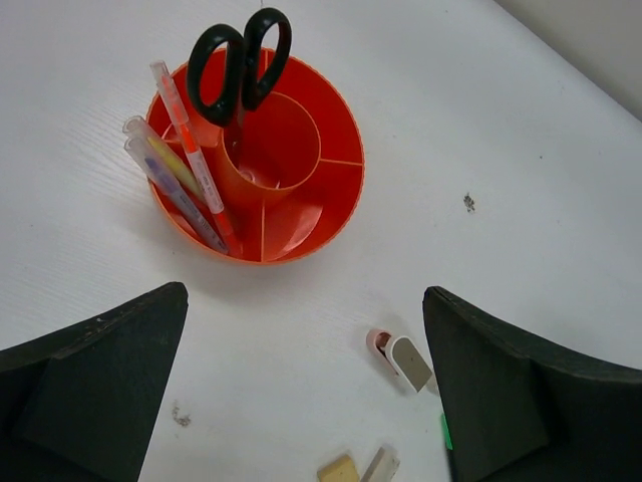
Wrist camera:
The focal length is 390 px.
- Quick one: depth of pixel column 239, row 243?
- 11.7 inches
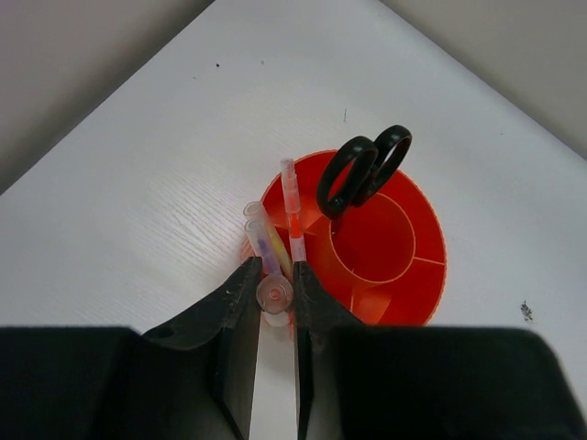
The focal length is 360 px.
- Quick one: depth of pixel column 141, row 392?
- 1.6 inches
